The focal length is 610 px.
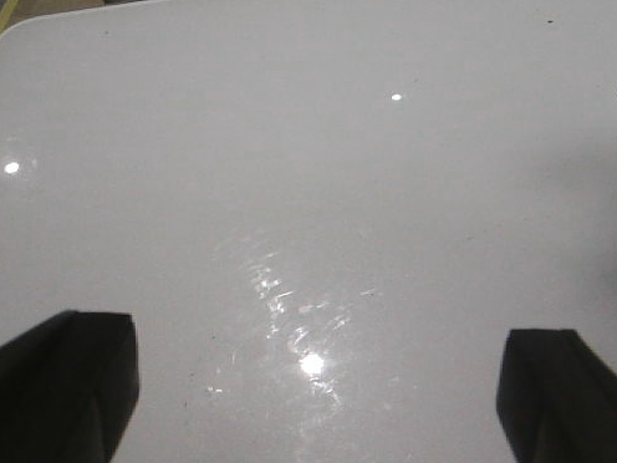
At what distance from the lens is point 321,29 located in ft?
2.179

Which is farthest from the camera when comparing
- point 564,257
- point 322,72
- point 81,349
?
point 322,72

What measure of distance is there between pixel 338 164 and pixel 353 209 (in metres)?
0.054

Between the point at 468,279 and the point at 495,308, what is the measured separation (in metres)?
0.029

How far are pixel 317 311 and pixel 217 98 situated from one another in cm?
27.8

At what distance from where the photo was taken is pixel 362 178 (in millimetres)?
505

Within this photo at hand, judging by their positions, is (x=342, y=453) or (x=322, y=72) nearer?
(x=342, y=453)

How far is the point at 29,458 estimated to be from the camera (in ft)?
0.239

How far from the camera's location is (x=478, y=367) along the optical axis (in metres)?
0.381

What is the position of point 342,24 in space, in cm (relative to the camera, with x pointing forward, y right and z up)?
(66.4, 3.7, 22.6)

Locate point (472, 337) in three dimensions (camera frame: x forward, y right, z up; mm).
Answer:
(395, 106, -69)

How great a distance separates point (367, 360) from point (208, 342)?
110mm

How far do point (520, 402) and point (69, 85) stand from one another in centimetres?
65.2

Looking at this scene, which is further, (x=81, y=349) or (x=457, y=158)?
(x=457, y=158)

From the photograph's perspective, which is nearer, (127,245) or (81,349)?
(81,349)

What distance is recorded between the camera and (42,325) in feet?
0.312

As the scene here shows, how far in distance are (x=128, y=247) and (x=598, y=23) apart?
1.637 ft

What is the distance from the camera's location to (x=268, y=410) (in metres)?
0.383

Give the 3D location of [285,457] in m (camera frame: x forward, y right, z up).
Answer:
(0.362, -0.013, -0.132)

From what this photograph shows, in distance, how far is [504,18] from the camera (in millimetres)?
631

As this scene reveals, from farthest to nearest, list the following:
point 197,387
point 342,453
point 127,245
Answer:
point 127,245, point 197,387, point 342,453

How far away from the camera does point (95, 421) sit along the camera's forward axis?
8.5cm

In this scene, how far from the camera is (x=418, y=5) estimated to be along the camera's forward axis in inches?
26.34
